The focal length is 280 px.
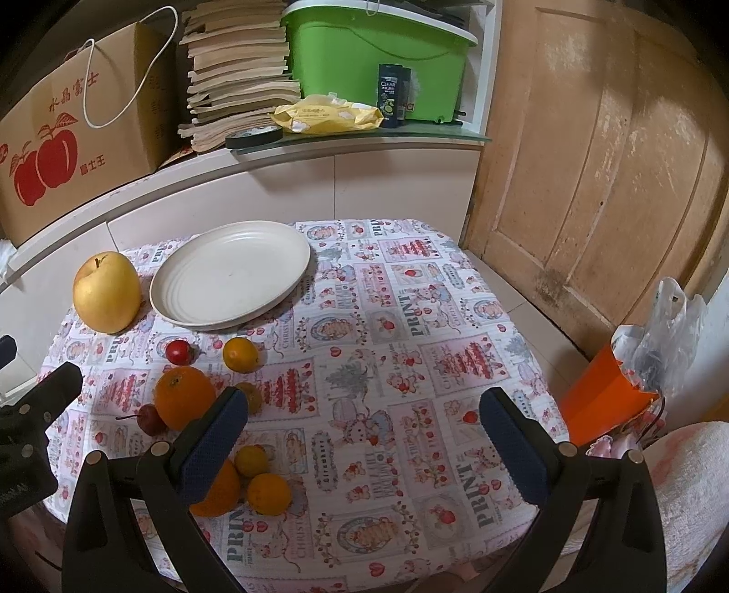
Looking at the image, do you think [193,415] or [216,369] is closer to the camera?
[193,415]

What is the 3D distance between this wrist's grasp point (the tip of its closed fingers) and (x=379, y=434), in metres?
0.081

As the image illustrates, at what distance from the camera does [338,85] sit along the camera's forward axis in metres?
0.399

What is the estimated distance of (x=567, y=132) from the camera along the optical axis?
0.491 metres

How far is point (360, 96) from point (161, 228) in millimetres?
439

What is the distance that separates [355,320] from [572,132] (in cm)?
77.2

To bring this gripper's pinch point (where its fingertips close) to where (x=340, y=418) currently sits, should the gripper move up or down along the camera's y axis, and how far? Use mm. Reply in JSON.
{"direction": "down", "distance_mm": 45}

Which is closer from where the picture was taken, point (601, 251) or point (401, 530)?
point (401, 530)

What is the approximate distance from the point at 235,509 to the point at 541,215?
92.6 centimetres

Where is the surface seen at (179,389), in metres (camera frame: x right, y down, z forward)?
(-0.131, 0.058, 0.161)

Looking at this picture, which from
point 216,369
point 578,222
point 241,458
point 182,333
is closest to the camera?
point 241,458

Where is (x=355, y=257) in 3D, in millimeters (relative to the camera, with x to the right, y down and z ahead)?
(-10, -60, 333)

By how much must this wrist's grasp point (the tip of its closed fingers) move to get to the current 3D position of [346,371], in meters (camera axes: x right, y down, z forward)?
(-0.016, 0.015, 0.094)

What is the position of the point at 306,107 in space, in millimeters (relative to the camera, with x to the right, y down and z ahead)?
(-86, -300, 336)

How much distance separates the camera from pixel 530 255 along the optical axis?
773 mm

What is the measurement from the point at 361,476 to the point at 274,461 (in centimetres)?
6.2

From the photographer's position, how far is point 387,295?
289 millimetres

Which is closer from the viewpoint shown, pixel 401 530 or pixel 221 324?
pixel 401 530

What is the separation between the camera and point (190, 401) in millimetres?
161

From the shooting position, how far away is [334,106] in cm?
36.9

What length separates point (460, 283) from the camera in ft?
0.998

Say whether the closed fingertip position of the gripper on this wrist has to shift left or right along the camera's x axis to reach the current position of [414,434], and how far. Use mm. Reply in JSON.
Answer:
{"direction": "right", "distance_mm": 36}

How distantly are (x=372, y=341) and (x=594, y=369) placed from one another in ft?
1.527

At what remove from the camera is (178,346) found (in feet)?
0.693

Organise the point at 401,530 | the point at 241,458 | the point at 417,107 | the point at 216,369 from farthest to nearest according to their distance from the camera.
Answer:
the point at 417,107
the point at 216,369
the point at 241,458
the point at 401,530

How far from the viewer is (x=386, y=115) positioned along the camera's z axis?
1.427 ft

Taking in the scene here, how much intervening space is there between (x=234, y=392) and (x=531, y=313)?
913 mm
